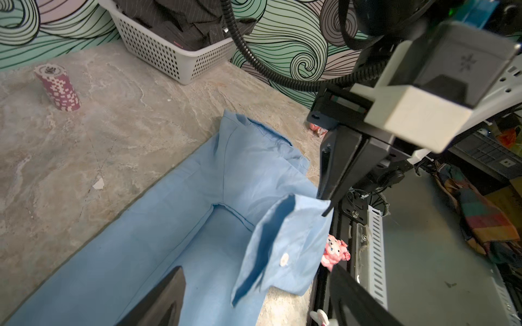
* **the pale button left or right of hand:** right
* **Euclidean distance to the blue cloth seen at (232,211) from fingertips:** 9.0 in
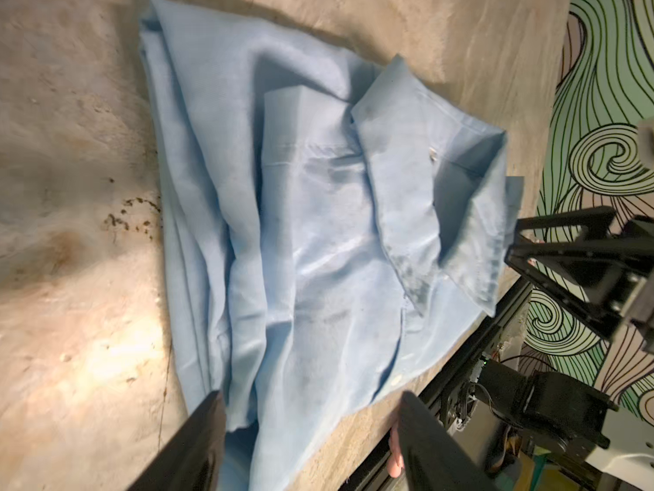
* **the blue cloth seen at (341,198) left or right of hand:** right
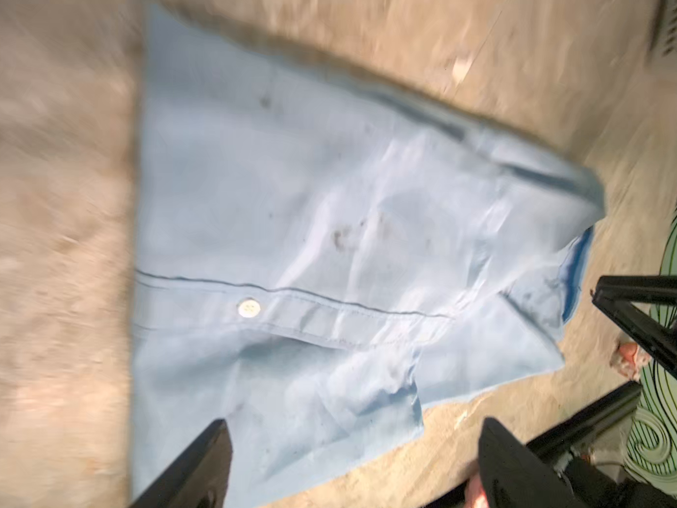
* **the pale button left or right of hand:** left
